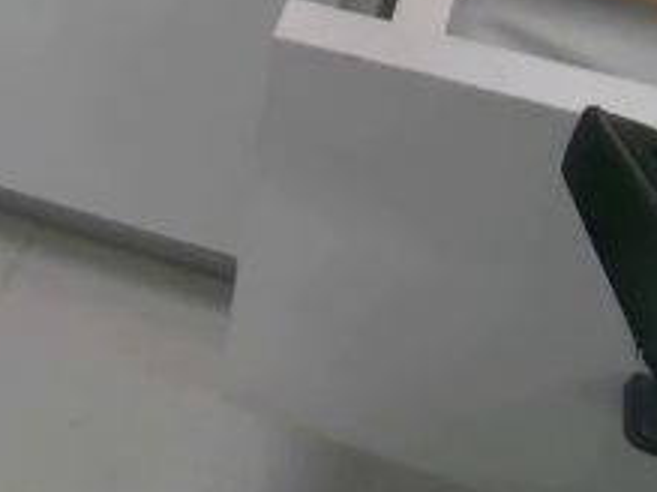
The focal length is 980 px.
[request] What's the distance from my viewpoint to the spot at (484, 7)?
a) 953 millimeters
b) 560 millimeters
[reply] b) 560 millimeters
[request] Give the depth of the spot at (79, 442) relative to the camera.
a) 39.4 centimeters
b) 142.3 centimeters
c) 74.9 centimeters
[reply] c) 74.9 centimeters
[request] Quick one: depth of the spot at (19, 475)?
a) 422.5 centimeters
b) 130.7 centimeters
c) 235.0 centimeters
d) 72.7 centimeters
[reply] d) 72.7 centimeters
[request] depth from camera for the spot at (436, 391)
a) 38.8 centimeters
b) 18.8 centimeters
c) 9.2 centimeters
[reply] a) 38.8 centimeters
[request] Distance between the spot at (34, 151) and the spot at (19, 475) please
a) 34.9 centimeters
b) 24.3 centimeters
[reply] b) 24.3 centimeters
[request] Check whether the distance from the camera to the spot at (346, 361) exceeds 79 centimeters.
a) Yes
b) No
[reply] b) No
